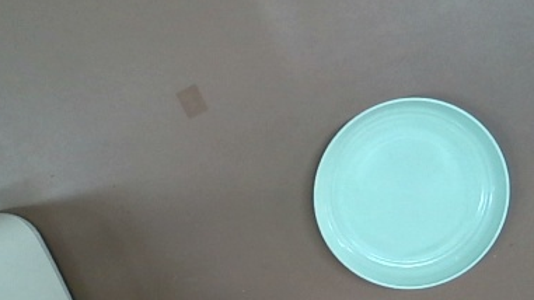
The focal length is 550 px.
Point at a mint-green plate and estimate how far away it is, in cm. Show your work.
Pixel: (414, 173)
Endpoints: (314, 193), (509, 193)
Size in pixels = 509 − 314 = 195 px
Real size ≈ 20.0 cm
Distance from the camera = focal length × real size / size in pixels = 550 × 20.0 / 195 = 56.4 cm
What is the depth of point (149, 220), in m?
0.597
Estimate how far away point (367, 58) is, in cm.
55.4
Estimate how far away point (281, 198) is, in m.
0.586
